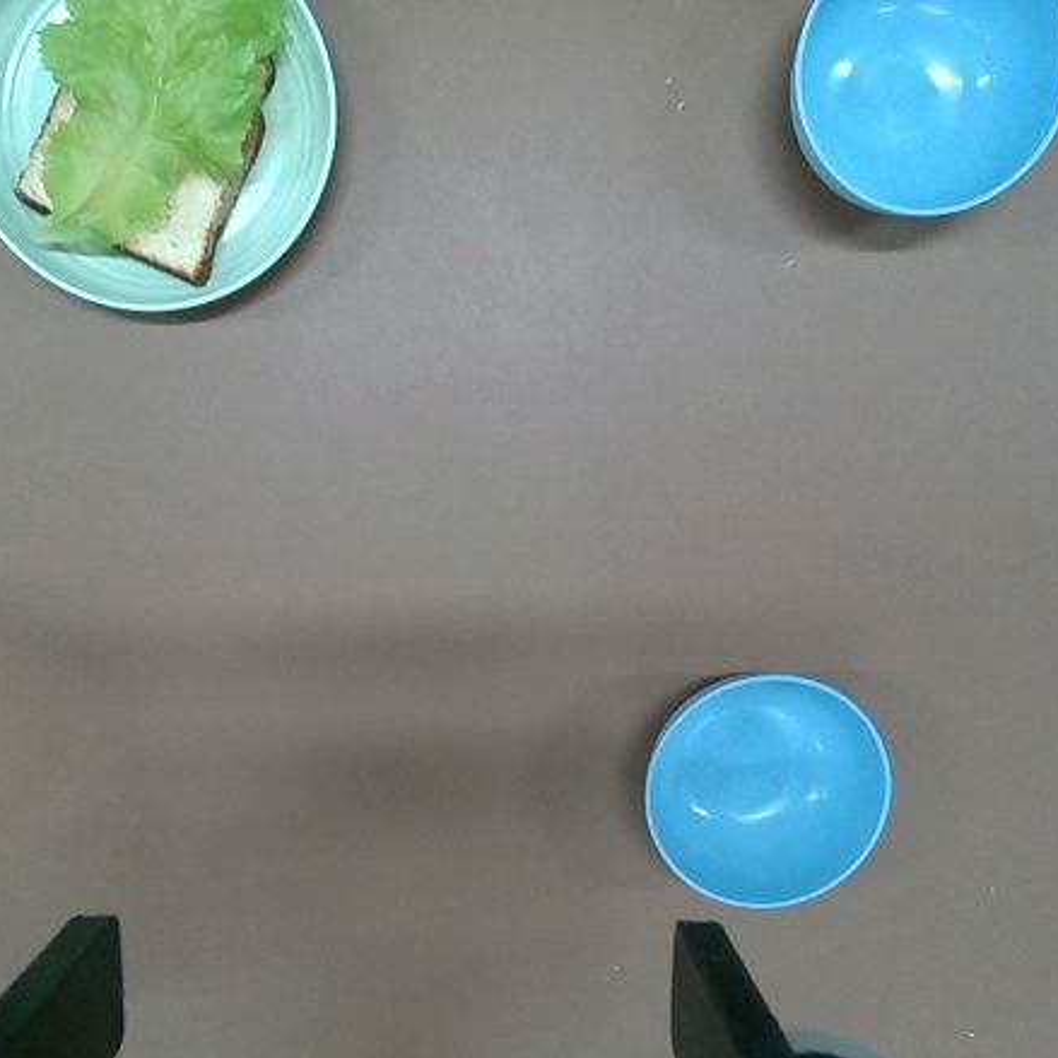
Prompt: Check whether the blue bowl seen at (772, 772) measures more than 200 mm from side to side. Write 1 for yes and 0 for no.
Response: 0

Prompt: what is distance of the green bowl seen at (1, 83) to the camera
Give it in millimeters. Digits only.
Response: 484

